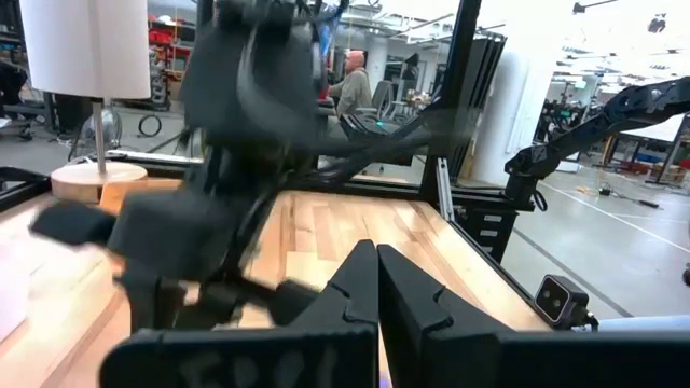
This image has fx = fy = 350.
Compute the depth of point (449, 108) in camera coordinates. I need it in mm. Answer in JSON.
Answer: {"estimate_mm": 755}
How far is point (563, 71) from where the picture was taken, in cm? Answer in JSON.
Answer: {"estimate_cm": 406.3}
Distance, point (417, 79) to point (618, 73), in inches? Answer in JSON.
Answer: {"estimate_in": 91.4}
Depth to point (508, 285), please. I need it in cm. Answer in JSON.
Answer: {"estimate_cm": 49.8}
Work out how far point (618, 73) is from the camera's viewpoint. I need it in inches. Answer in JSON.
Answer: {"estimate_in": 156.1}
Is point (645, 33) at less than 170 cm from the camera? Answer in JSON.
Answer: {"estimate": false}
